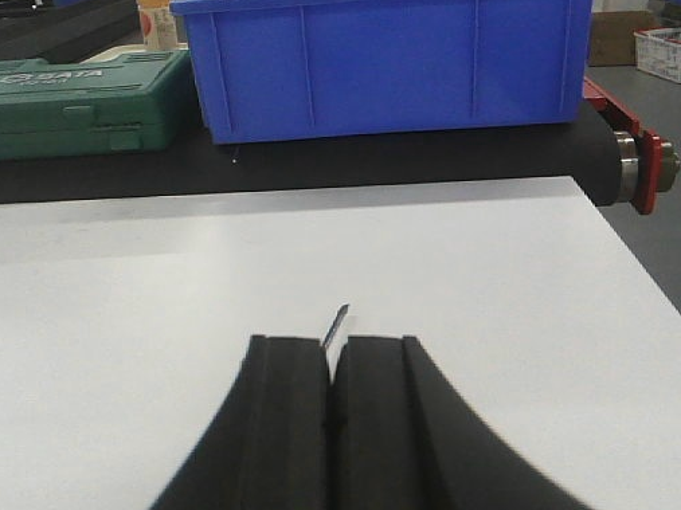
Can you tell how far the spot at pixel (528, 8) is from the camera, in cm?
Roughly 71.0 cm.
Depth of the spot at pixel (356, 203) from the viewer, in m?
Its depth is about 0.722 m.
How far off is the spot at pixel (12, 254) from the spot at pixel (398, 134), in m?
0.443 m
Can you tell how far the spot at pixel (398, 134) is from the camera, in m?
About 0.799 m from the camera.
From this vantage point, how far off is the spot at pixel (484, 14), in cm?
Close to 71.4 cm.
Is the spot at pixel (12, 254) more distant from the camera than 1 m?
No
